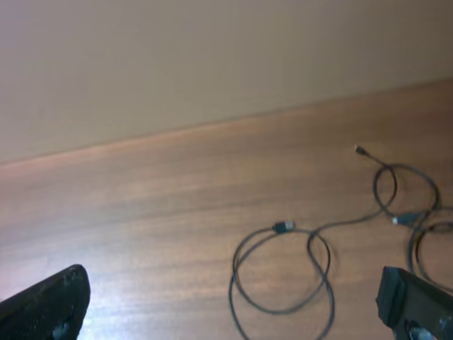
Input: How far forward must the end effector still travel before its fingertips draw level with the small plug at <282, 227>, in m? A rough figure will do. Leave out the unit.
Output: 0.35
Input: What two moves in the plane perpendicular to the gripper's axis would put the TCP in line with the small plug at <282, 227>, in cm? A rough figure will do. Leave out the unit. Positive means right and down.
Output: 7, 22
